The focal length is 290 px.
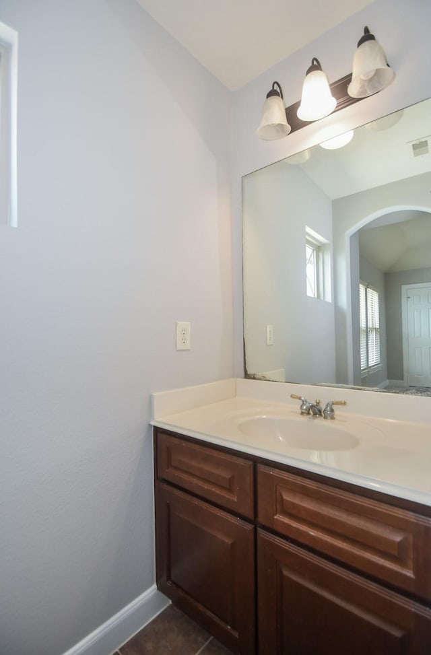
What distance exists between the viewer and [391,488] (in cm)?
64

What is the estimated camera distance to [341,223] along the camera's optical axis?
1.34 m

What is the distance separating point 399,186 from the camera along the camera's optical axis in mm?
1151

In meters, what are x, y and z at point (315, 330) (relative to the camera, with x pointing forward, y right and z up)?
(1.41, 0.48, -0.01)

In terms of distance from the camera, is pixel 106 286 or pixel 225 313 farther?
pixel 225 313

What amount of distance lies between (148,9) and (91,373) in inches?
58.6

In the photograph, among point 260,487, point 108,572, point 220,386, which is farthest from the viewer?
point 220,386

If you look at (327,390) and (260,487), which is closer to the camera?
(260,487)

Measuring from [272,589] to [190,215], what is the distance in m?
1.42

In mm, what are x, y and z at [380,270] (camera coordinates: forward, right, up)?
(1229, 687, 239)

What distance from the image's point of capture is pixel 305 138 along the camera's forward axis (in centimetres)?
135

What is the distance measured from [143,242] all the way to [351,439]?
3.55ft

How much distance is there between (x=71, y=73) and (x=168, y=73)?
19.7 inches

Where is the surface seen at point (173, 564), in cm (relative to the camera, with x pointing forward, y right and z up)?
(114, -16, -92)

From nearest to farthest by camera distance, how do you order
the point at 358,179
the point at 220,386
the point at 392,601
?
the point at 392,601 → the point at 358,179 → the point at 220,386

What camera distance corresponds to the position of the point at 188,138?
1402mm

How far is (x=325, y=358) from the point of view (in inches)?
53.2

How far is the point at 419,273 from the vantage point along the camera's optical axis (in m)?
1.11

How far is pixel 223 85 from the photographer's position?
62.4 inches

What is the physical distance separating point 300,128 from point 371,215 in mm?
525

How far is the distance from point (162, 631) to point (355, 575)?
35.6 inches

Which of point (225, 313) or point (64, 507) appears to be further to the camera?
point (225, 313)

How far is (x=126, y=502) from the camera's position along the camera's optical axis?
1.12 metres
